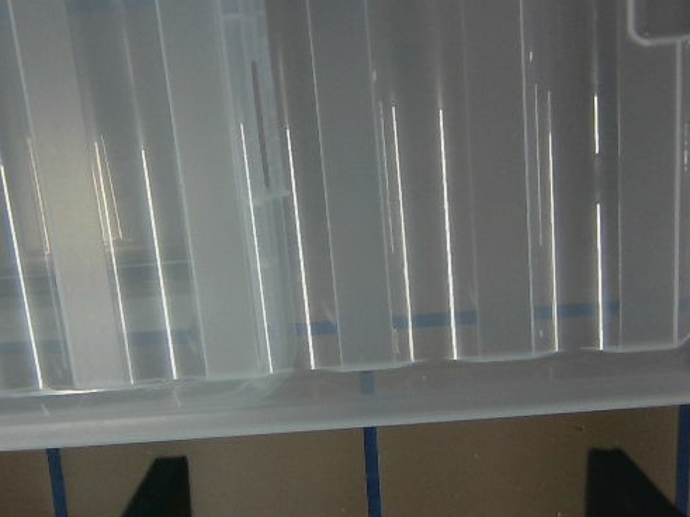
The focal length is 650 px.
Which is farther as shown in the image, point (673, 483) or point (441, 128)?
point (673, 483)

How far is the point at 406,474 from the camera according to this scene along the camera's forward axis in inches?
20.21

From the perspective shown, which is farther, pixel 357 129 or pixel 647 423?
pixel 647 423

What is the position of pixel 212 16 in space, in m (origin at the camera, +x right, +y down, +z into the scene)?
(-0.055, -0.100, 0.266)

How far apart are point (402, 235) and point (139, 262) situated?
4.62 inches

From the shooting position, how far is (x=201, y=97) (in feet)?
0.898

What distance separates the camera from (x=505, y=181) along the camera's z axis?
274mm

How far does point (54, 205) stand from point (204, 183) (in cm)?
6.9

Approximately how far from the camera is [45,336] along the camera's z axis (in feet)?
0.988

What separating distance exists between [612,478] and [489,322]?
6.07 inches

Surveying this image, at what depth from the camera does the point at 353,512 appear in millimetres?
522

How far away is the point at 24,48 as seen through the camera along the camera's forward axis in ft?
0.892

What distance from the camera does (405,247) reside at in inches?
11.16

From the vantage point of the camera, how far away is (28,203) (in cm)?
28.8

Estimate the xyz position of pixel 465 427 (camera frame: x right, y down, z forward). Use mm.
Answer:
(92, 128, 504)

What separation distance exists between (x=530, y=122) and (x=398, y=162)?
0.185 ft

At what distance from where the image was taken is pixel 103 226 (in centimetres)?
28.9

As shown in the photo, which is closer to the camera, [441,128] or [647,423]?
[441,128]

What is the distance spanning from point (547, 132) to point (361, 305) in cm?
10.7

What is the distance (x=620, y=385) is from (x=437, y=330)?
0.079 m

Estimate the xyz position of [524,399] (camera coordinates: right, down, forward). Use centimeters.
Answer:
(7.6, 6.0, 28.2)
